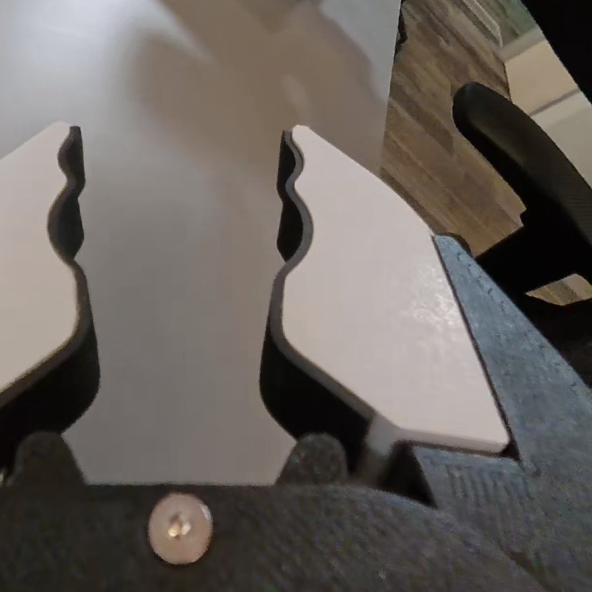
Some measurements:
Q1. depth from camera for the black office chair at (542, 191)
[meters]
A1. Around 0.447 meters.

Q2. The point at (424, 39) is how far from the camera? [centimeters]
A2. I'd estimate 286.3 centimeters.

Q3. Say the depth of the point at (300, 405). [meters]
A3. Approximately 0.079 meters.

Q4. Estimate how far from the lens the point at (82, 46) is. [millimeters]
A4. It's about 211 millimeters away.

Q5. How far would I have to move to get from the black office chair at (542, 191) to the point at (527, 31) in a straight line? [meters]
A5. It's about 4.383 meters.

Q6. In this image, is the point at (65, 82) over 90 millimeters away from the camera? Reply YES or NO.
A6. YES

